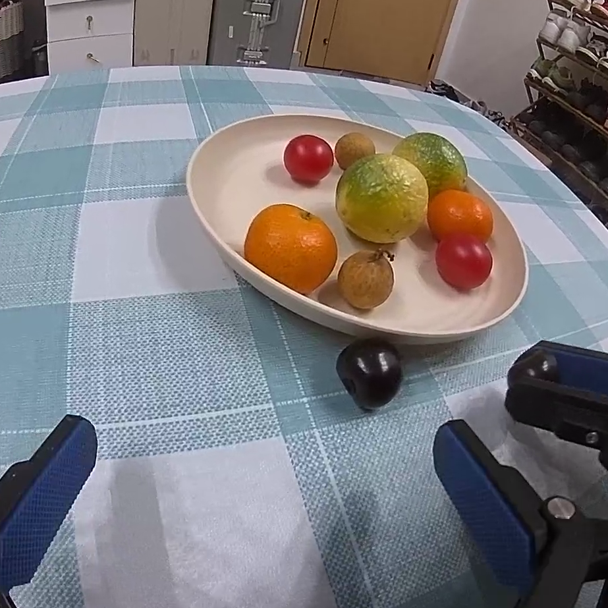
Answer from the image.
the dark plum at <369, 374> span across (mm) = 30
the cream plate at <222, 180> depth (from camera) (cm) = 28.3
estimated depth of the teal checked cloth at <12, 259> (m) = 0.219
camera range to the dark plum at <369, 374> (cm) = 17.7
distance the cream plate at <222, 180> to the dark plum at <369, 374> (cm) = 17.8
